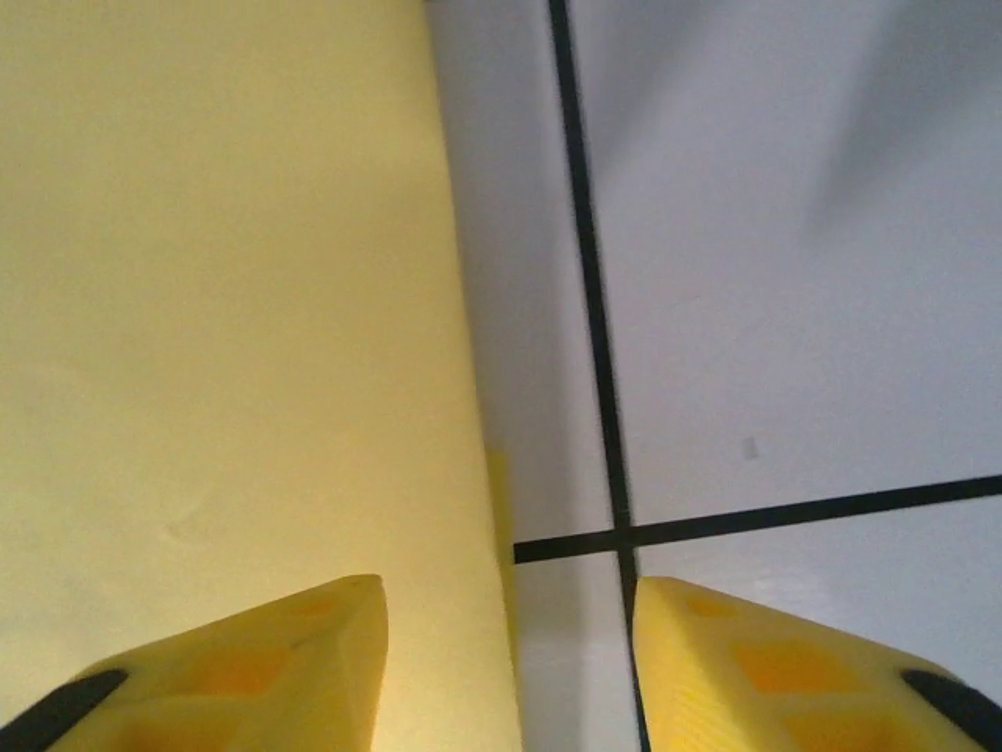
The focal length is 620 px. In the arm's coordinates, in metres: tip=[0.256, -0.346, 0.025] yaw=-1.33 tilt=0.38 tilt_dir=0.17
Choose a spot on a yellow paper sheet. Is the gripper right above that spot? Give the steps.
Yellow paper sheet: at (238, 406)
Spot straight below the gripper: (503, 557)
Offset right in the image ≈ -0.047 m
Offset up in the image ≈ 0.028 m
Image right, in the arm's axes = (cos(yaw), sin(yaw)) = (cos(-1.33), sin(-1.33)) = (0.238, -0.971)
Image up, in the arm's axes = (-sin(yaw), cos(yaw)) = (0.971, 0.238)
Move = offset right * image right + offset up * image up = -0.047 * (0.238, -0.971) + 0.028 * (0.971, 0.238) = (0.016, 0.052) m
Target = tip + move = (0.256, -0.346) + (0.016, 0.052) = (0.272, -0.294) m
Length of the move = sqrt(0.016^2 + 0.052^2) = 0.054 m
Lined up (within 0.02 m)? 0.054 >= 0.02, so no
